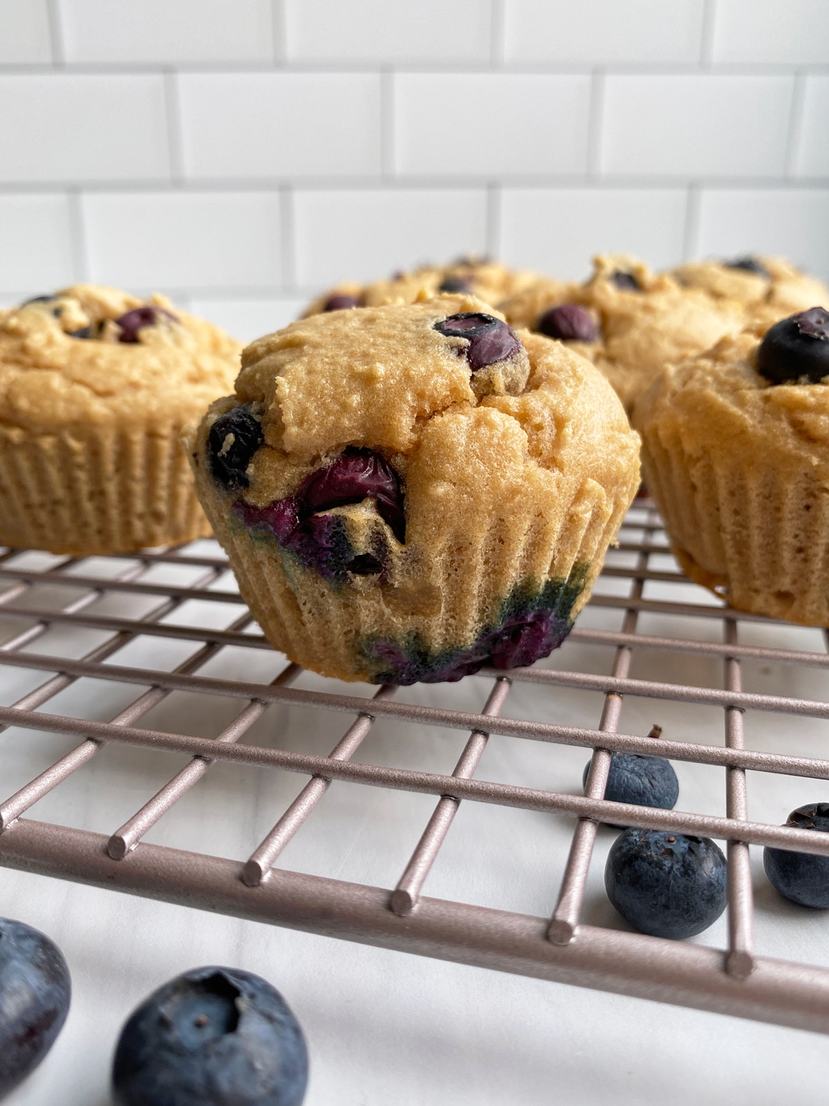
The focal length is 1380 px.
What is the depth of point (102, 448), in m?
0.263
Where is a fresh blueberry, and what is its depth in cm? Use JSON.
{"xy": [666, 882], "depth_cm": 17.6}
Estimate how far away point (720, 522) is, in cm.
24.6
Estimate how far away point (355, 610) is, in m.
0.211
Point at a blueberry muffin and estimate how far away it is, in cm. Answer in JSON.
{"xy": [414, 488], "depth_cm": 20.5}
